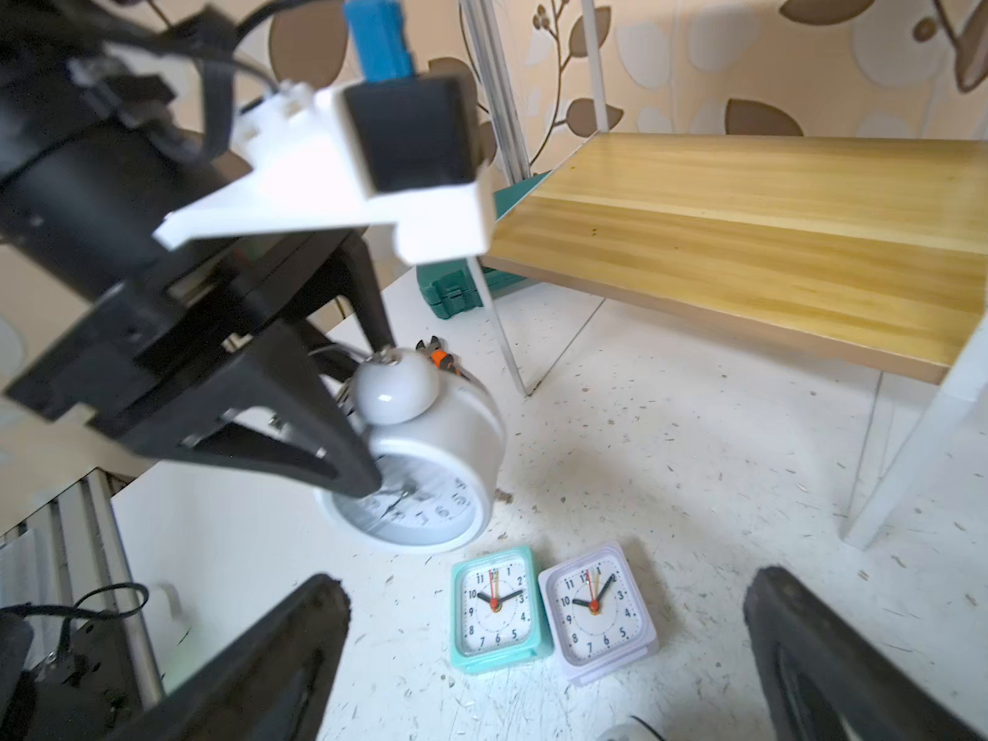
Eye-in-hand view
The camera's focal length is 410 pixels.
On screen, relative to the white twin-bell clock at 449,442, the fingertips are lower.
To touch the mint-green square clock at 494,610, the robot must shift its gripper 1.2 in left, 6.8 in down and 4.5 in forward.
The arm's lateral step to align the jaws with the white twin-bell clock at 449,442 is 1.5 in left.
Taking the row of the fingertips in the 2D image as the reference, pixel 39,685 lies below it.
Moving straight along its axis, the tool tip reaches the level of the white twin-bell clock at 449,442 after 3.1 in.
